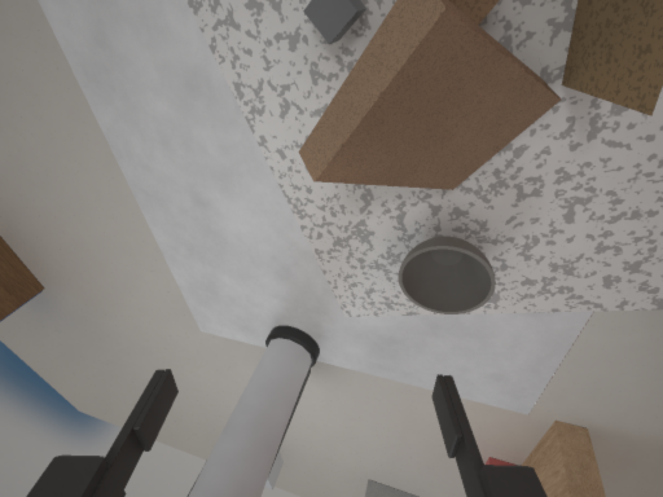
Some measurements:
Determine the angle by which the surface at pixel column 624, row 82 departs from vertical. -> About 17 deg.
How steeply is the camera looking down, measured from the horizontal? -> About 47 deg.
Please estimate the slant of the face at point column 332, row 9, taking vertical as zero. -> About 90 deg.
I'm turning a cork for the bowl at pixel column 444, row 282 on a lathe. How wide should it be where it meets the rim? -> About 3 in.
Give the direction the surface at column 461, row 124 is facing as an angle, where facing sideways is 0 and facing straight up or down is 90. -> About 39 deg.
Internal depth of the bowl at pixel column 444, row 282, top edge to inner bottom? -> About 2 in.
